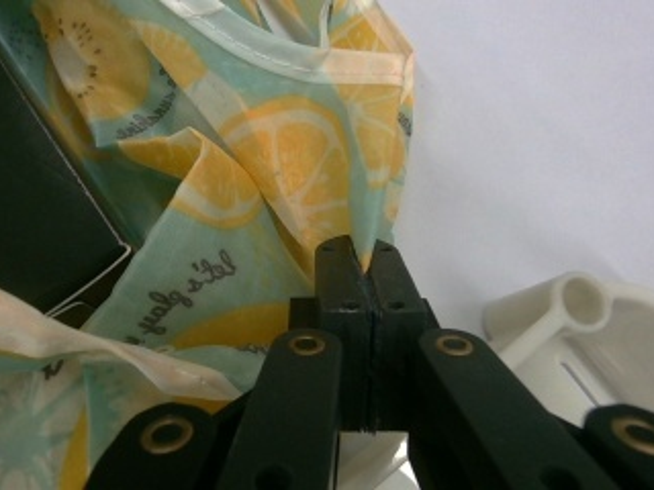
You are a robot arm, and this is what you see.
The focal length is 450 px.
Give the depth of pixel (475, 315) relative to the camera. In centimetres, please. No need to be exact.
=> ~15 cm
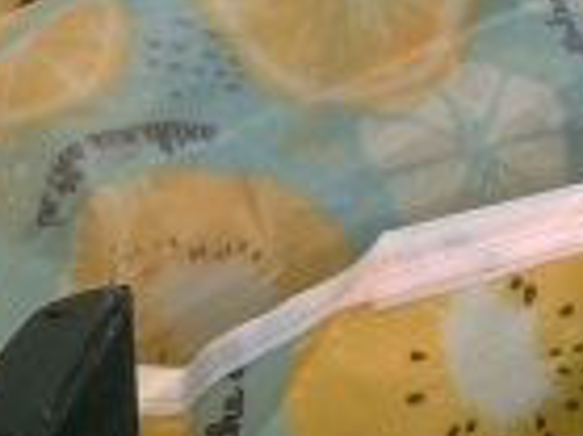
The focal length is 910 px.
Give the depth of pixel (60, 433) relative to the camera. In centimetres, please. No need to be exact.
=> ~7 cm
